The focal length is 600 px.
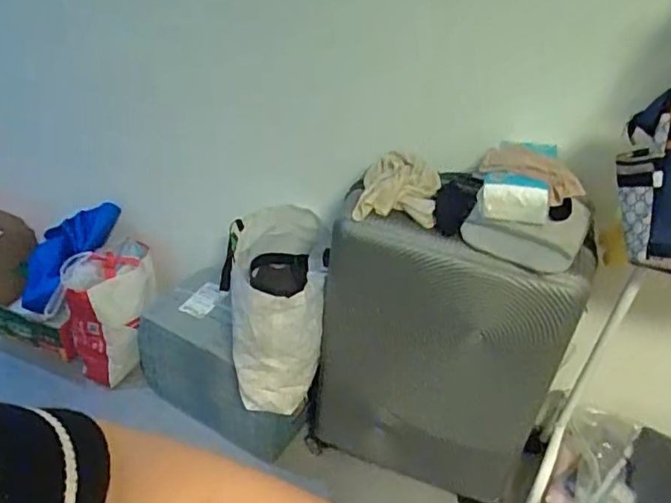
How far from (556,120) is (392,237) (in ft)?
1.29

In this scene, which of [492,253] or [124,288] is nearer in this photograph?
[492,253]

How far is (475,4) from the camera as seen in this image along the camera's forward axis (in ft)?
2.41

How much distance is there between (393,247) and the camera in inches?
42.81

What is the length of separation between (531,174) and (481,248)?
0.15 meters

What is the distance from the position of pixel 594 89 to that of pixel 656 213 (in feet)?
0.98

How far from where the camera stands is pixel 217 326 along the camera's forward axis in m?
1.52

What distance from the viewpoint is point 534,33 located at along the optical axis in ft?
2.93

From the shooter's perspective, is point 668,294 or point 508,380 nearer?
point 508,380

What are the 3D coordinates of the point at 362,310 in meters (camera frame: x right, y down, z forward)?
(0.057, 0.123, 1.256)

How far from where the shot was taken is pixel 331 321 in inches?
51.83

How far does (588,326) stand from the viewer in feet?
3.87

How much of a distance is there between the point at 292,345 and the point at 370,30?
69.9 cm

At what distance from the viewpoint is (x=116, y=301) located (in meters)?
1.60

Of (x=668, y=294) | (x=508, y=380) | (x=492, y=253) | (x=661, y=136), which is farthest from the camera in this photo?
(x=668, y=294)

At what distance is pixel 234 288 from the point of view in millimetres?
1241

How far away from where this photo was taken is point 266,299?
1.17 metres

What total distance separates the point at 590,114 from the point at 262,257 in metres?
0.80

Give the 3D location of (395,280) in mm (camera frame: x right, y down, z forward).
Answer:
(115, 56, 1156)

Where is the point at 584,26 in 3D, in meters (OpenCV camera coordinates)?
(0.383, -0.346, 0.928)

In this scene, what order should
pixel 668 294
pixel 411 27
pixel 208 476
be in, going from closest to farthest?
pixel 208 476 → pixel 411 27 → pixel 668 294

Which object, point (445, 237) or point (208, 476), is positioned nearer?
point (208, 476)

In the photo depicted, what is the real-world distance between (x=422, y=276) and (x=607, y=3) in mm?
526
